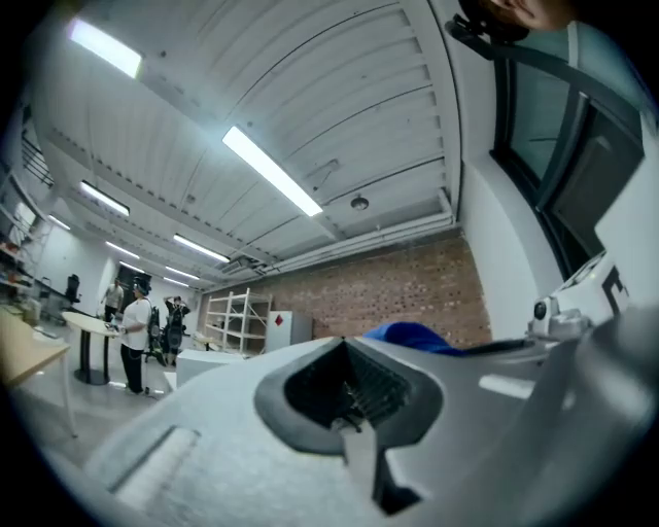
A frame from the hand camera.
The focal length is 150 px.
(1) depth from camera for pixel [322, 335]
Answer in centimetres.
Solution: Its depth is about 241.9 cm.
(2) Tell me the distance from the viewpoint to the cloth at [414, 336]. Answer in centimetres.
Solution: The depth is 11.6 cm.
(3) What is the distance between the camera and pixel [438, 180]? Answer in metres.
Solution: Pixel [438, 180] sits about 1.598 m away.
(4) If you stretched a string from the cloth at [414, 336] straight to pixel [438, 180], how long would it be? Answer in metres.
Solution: My estimate is 2.177 m.
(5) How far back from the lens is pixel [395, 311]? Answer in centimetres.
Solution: 197.4 cm, roughly.
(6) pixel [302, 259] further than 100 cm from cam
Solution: Yep
